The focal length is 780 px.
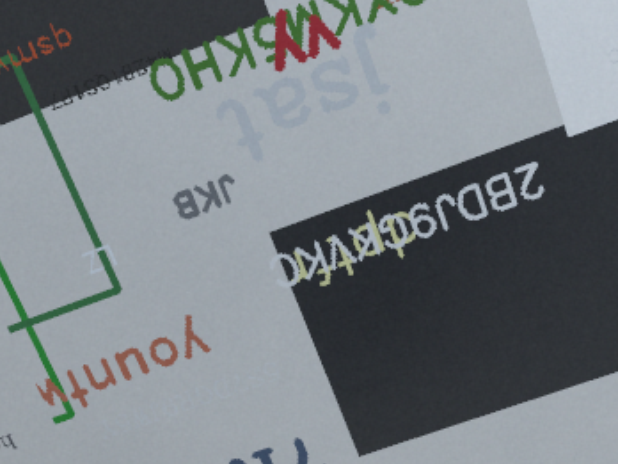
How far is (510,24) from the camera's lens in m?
0.123

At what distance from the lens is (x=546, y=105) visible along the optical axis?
12.4 cm

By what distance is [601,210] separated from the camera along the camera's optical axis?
0.126 metres

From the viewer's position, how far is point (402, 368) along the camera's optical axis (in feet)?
0.440

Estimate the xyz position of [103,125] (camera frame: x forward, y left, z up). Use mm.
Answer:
(132, 33, 17)

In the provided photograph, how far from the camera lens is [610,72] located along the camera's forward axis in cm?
12.3

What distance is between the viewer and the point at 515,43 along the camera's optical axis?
4.85 inches

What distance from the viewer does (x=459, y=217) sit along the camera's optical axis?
0.422 ft

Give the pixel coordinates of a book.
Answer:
(276, 281)

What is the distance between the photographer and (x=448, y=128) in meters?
0.127
